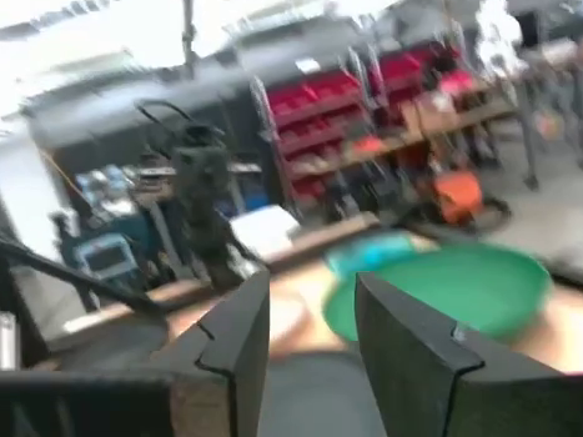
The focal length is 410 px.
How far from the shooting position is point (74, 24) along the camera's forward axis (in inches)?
138.96

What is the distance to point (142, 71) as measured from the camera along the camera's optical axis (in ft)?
12.36

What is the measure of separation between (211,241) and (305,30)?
3451 mm

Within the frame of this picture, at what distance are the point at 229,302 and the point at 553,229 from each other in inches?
118.65

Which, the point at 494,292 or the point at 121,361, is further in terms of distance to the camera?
the point at 121,361

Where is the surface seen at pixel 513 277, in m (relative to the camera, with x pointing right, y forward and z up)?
(0.260, 0.483, -0.070)

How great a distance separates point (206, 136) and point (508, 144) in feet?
14.55

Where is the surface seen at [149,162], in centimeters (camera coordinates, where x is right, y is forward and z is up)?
(-20.4, 56.5, 7.9)

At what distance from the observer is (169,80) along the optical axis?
12.426ft

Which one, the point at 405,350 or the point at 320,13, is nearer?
the point at 405,350

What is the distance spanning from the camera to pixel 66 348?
2.284ft

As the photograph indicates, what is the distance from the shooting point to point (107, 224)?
237.2 cm

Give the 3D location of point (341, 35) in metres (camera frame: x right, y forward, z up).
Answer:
(0.447, 3.678, 1.665)

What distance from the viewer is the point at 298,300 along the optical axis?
0.65 meters

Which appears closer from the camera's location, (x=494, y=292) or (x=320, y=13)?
(x=494, y=292)

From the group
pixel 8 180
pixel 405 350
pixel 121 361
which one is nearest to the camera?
pixel 405 350

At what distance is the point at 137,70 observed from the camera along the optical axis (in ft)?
12.34

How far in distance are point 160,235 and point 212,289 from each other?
5.540 feet

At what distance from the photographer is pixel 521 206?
313.3 centimetres

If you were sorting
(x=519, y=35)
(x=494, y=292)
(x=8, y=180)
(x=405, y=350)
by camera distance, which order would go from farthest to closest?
(x=8, y=180), (x=519, y=35), (x=494, y=292), (x=405, y=350)

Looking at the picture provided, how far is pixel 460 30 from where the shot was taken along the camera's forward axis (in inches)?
139.15

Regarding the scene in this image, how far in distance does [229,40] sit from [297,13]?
2.205 feet

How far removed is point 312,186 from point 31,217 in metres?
2.71
